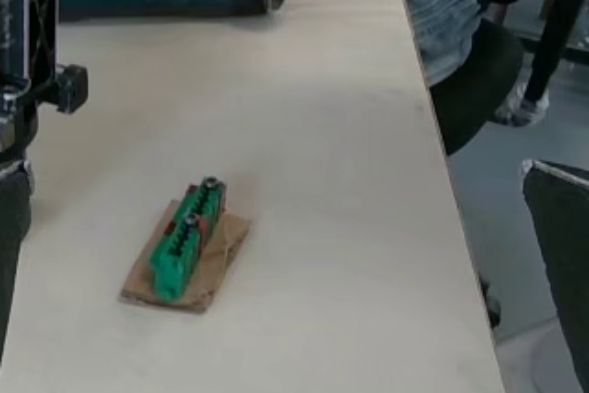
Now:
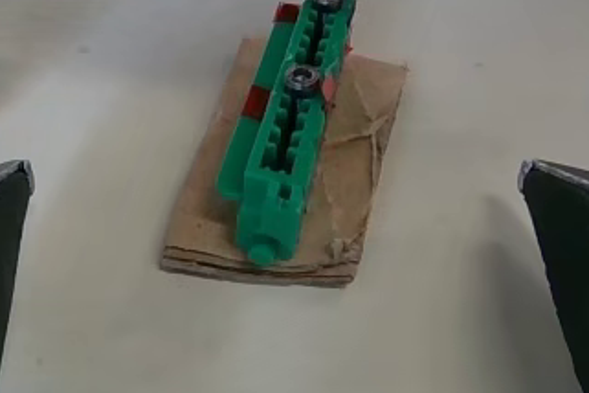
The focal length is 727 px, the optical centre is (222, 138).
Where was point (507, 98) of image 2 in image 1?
[303, 239]
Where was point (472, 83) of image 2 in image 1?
[287, 231]
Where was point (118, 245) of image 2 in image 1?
[99, 289]
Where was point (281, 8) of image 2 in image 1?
[189, 186]
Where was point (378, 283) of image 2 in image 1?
[219, 314]
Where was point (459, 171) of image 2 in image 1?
[269, 271]
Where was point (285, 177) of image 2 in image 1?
[177, 258]
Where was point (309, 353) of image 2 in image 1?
[181, 338]
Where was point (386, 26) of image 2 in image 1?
[249, 200]
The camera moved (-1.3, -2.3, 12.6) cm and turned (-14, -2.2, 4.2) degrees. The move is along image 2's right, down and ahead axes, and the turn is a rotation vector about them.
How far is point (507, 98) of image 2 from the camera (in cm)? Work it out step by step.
Same point in image 1: (303, 239)
Lens distortion: small
Without the rotation = (303, 239) rotated by (14, 2.2, -4.2) degrees = (332, 53)
Disparity in x = 332 − 507 = -175 px
Pixels from centre = 332 − 222 = 110 px
Depth = (focal length × move right − pixels from centre × move ahead) ÷ disparity = (727 × (-1.3) − 110 × 12.6) ÷ (-175) = (-945.1 − 1386) ÷ (-175) = -2331.1 ÷ (-175) = 13.3 cm
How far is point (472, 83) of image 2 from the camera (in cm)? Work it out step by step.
Same point in image 1: (287, 231)
Lens distortion: small
Without the rotation = (287, 231) rotated by (14, 2.2, -4.2) degrees = (315, 47)
Disparity in x = 315 − 472 = -157 px
Pixels from centre = 315 − 222 = 93 px
Depth = (focal length × move right − pixels from centre × move ahead) ÷ disparity = (727 × (-1.3) − 93 × 12.6) ÷ (-157) = (-945.1 − 1171.8) ÷ (-157) = -2116.9 ÷ (-157) = 13.5 cm
